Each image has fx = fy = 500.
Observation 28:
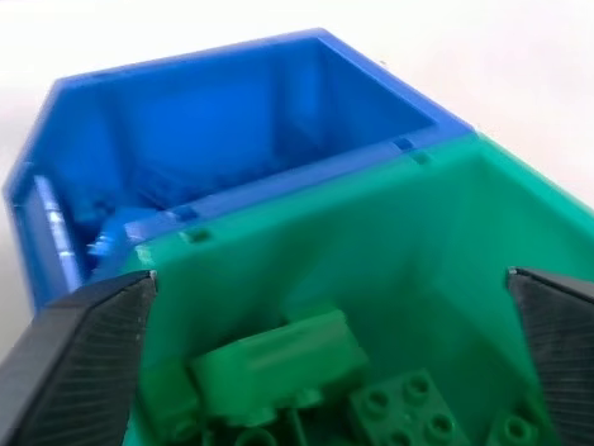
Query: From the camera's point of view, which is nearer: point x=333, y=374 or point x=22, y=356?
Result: point x=22, y=356
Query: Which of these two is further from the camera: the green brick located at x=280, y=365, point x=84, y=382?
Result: green brick located at x=280, y=365
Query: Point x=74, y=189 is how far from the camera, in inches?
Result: 9.6
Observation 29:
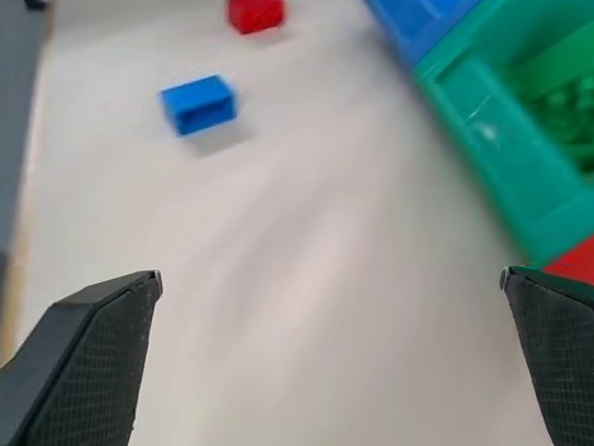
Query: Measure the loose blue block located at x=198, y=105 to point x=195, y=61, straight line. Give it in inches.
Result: 2.9
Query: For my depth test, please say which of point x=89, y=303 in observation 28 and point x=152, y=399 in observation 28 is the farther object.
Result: point x=152, y=399 in observation 28
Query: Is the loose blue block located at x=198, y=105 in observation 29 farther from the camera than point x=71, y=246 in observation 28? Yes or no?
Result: yes
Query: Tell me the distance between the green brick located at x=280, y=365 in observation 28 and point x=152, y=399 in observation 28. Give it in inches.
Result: 1.7
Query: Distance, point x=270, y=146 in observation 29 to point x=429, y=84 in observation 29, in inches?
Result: 3.4
